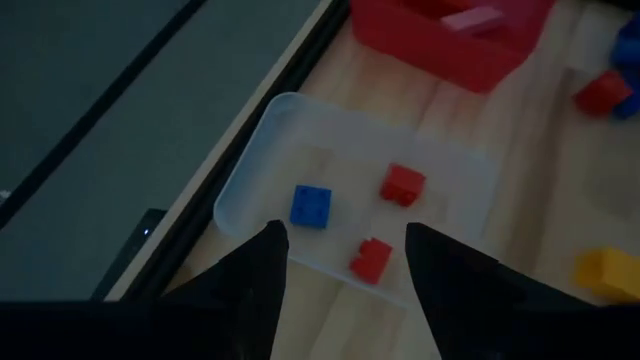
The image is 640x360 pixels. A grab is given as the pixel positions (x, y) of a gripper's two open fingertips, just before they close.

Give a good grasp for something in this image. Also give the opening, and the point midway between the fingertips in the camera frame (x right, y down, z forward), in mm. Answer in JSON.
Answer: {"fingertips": [[282, 205], [341, 214]], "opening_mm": 54, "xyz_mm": [-10, 24, 291]}

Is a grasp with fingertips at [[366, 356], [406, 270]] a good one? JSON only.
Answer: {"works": false, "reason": "misses"}

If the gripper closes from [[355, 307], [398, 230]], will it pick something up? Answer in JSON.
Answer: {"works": true}

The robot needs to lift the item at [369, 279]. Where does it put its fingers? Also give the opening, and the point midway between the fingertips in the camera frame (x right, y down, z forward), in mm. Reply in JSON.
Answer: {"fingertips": [[344, 249], [393, 275]], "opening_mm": 46, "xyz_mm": [39, 66, 272]}

